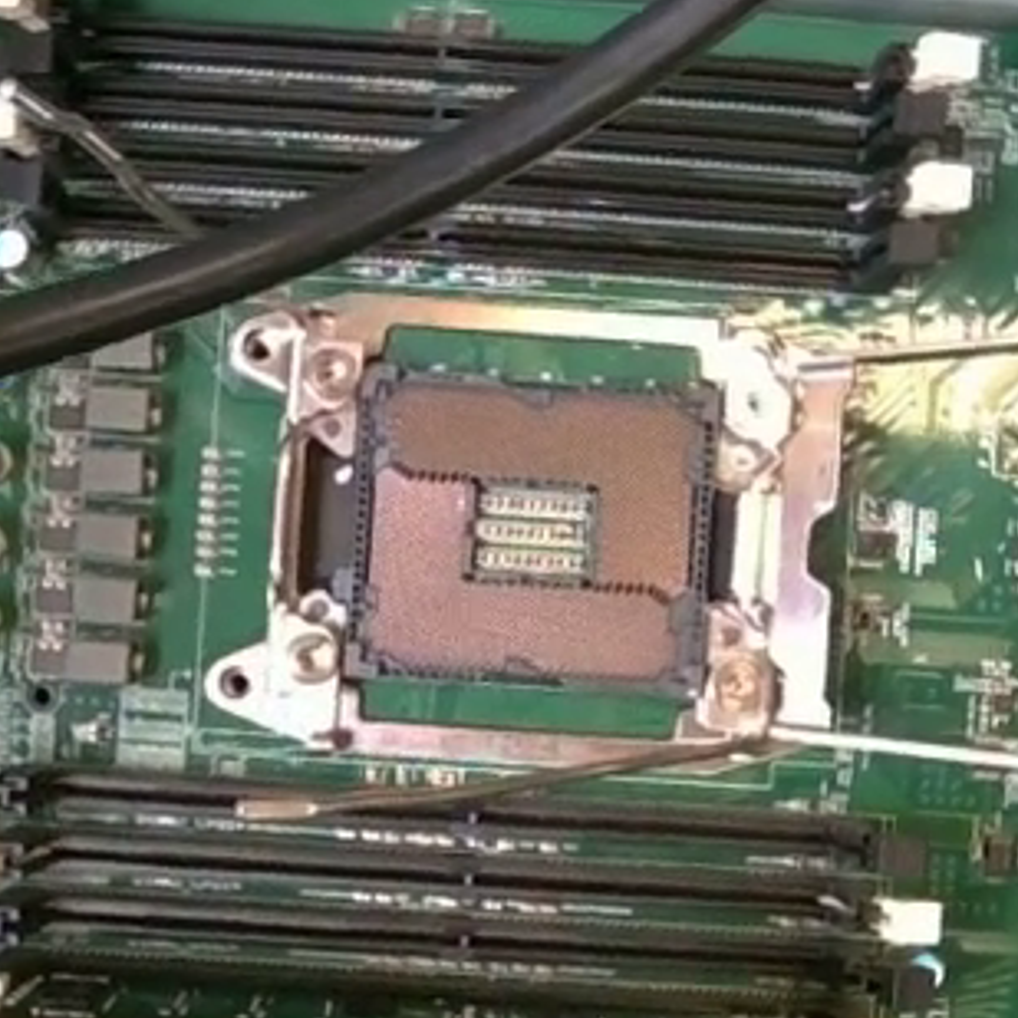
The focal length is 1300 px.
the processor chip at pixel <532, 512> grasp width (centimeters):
5.7
